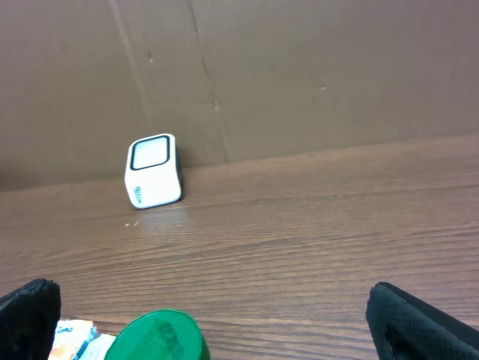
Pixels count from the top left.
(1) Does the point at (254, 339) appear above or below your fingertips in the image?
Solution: The point at (254, 339) appears below the fingertips in the image.
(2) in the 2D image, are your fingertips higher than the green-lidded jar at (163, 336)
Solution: Yes.
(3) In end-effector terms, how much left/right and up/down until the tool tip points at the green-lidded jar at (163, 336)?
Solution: Jog 1 inch left and 4 inches down.
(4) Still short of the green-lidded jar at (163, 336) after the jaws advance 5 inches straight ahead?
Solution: no
